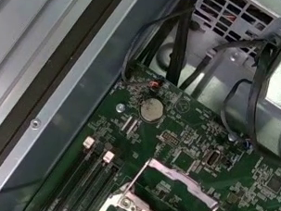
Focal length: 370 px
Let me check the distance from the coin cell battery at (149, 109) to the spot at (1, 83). It comes to 15.0 centimetres.
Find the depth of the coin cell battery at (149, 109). 32.0 centimetres, roughly.
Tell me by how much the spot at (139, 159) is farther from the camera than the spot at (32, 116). About 14.5 centimetres.
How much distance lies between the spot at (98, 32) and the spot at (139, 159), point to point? I get 16.4 centimetres.
